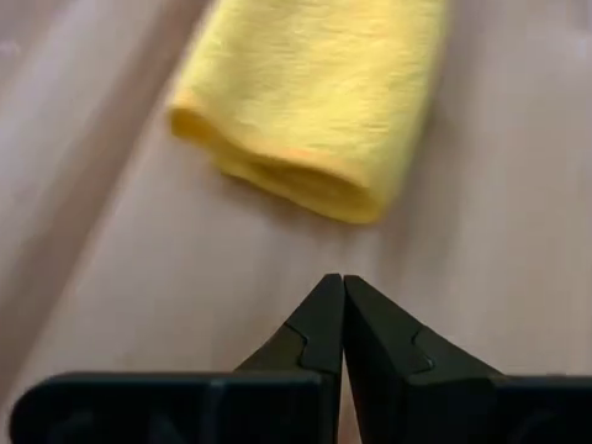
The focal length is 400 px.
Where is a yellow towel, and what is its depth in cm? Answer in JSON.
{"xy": [300, 96], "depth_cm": 12.5}
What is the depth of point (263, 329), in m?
0.127
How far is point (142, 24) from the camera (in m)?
0.147
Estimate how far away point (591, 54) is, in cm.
20.5
